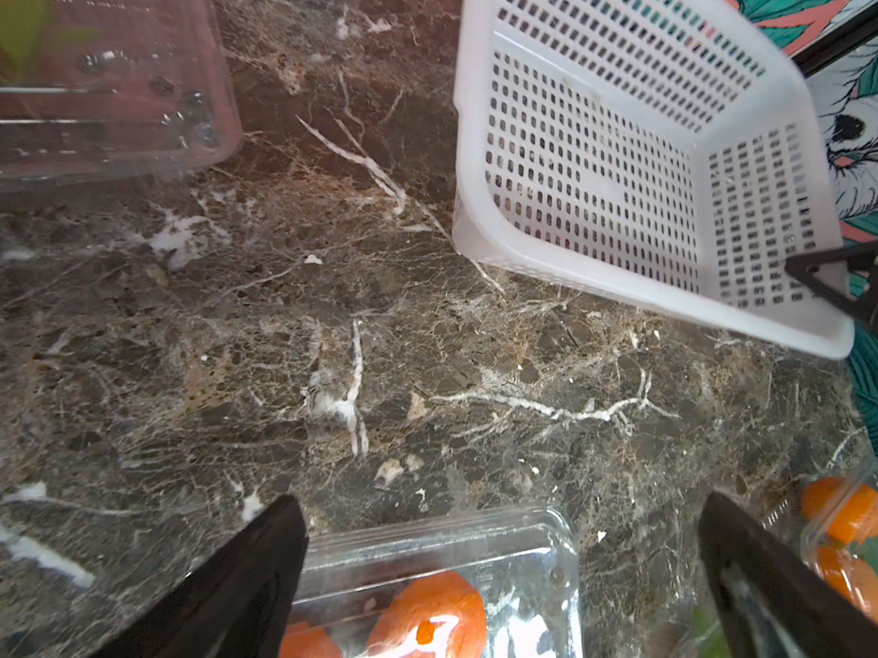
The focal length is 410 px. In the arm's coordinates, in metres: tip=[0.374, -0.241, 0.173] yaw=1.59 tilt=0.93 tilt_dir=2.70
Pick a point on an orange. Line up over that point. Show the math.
Orange: at (433, 616)
Going straight down, the gripper lands at: (352, 471)
Error right in the picture ≈ 0.032 m
Error up in the picture ≈ -0.056 m
Picture right, in the arm's axes = (cos(yaw), sin(yaw)) = (cos(1.59), sin(1.59)) = (-0.019, 1.000)
Picture up, in the arm's axes = (-sin(yaw), cos(yaw)) = (-1.000, -0.019)
Move = error right × picture right + error up × picture up = 0.032 × (-0.019, 1.000) + (-0.056) × (-1.000, -0.019) = (0.055, 0.033) m
Target = tip + move = (0.374, -0.241) + (0.055, 0.033) = (0.429, -0.208) m
Length of the move = √(0.055² + 0.033²) = 0.064 m
Lined up to begin with (within 0.02 m)? 0.064 ≥ 0.02, so no
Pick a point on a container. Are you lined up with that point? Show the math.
Container: at (80, 80)
Going straight down, the gripper lands at: (352, 471)
Error right in the picture ≈ -0.150 m
Error up in the picture ≈ 0.170 m
Picture right, in the arm's axes = (cos(yaw), sin(yaw)) = (cos(1.59), sin(1.59)) = (-0.019, 1.000)
Picture up, in the arm's axes = (-sin(yaw), cos(yaw)) = (-1.000, -0.019)
Move = error right × picture right + error up × picture up = -0.150 × (-0.019, 1.000) + 0.170 × (-1.000, -0.019) = (-0.167, -0.153) m
Target = tip + move = (0.374, -0.241) + (-0.167, -0.153) = (0.207, -0.394) m
Length of the move = √((-0.167)² + (-0.153)²) = 0.226 m
Lined up (within 0.02 m)? 0.226 ≥ 0.02, so no
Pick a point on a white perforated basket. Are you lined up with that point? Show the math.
White perforated basket: at (642, 170)
Going straight down, the gripper lands at: (352, 471)
Error right in the picture ≈ 0.244 m
Error up in the picture ≈ 0.249 m
Picture right, in the arm's axes = (cos(yaw), sin(yaw)) = (cos(1.59), sin(1.59)) = (-0.019, 1.000)
Picture up, in the arm's axes = (-sin(yaw), cos(yaw)) = (-1.000, -0.019)
Move = error right × picture right + error up × picture up = 0.244 × (-0.019, 1.000) + 0.249 × (-1.000, -0.019) = (-0.254, 0.239) m
Target = tip + move = (0.374, -0.241) + (-0.254, 0.239) = (0.120, -0.002) m
Length of the move = √((-0.254)² + 0.239²) = 0.349 m
Lined up (within 0.02 m)? 0.349 ≥ 0.02, so no
